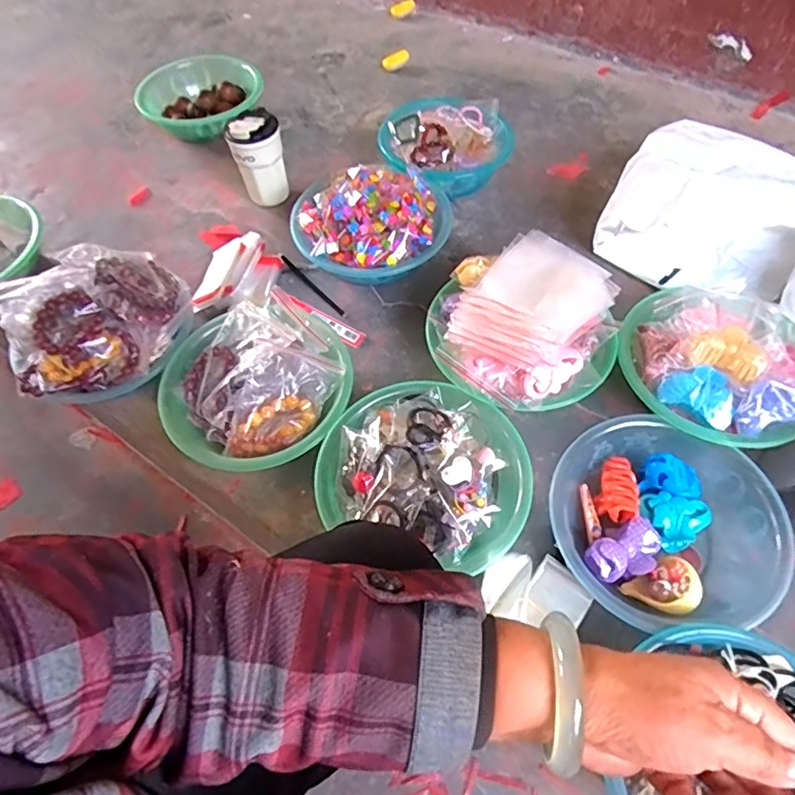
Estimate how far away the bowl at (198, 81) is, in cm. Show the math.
Edges: (133, 95), (261, 95)
Actual size ≈ 25.1 cm
Size in the image = 261 − 133 = 128 px
Focal length ≈ 550 px
Distance = focal length × actual size ÷ size in the image = 550 × 25.1 ÷ 128 = 107.9 cm
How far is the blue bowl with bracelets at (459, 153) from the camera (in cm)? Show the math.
Edges: (376, 143), (515, 143)
Actual size ≈ 24.1 cm
Size in the image = 515 − 376 = 139 px
Distance = focal length × actual size ÷ size in the image = 550 × 24.1 ÷ 139 = 95.4 cm
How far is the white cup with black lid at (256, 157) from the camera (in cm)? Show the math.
Edges: (245, 112), (277, 206)
Actual size ≈ 16.5 cm
Size in the image = √((277 − 245)² + (206 − 112)²) = 99 px
Distance = focal length × actual size ÷ size in the image = 550 × 16.5 ÷ 99 = 91.7 cm
